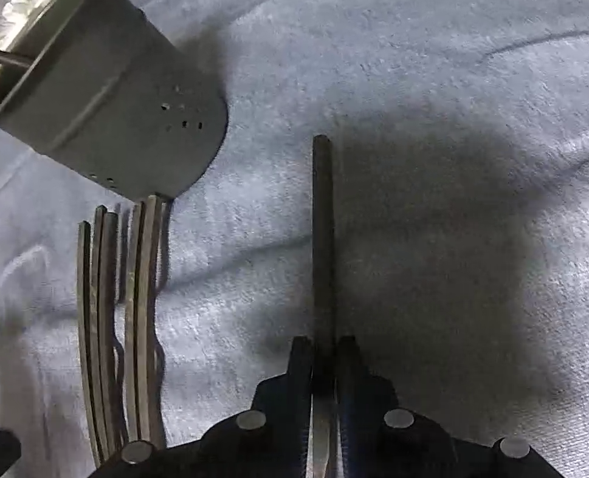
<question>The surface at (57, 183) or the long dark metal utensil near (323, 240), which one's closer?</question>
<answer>long dark metal utensil near (323, 240)</answer>
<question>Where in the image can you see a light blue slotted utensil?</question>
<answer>No light blue slotted utensil in this image</answer>
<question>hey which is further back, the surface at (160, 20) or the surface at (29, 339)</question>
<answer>surface at (160, 20)</answer>
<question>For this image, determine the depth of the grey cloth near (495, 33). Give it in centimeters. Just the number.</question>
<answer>13.7</answer>
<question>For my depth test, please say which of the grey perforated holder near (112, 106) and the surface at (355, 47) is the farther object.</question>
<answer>surface at (355, 47)</answer>
